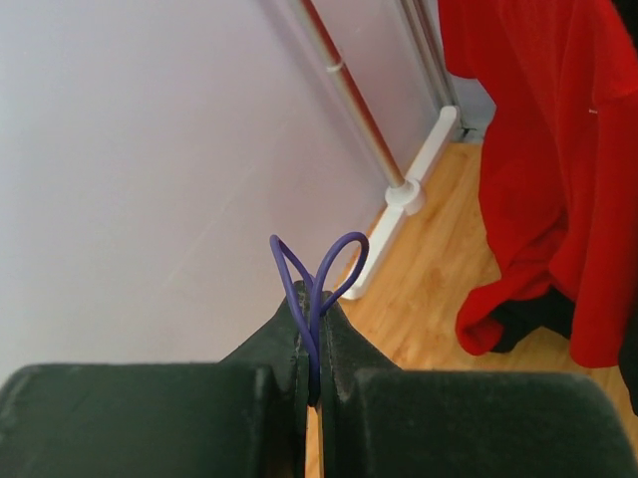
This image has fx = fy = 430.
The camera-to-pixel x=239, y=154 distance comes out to 47.9 centimetres.
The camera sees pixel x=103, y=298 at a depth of 40.7 centimetres.
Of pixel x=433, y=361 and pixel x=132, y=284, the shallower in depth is pixel x=132, y=284.
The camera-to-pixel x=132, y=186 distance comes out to 40.4 centimetres.
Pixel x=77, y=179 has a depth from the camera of 36.9 centimetres.
